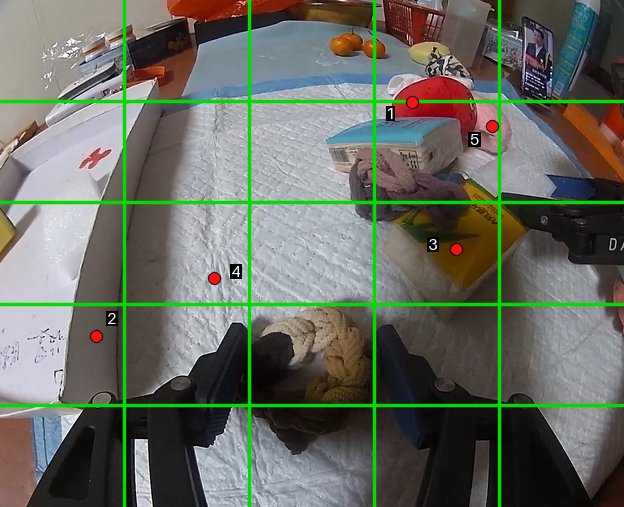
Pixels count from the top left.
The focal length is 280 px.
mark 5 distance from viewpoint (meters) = 0.181
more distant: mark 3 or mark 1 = mark 1
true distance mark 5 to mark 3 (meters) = 0.149
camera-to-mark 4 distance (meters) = 0.139
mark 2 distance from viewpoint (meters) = 0.097
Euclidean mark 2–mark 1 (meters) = 0.229
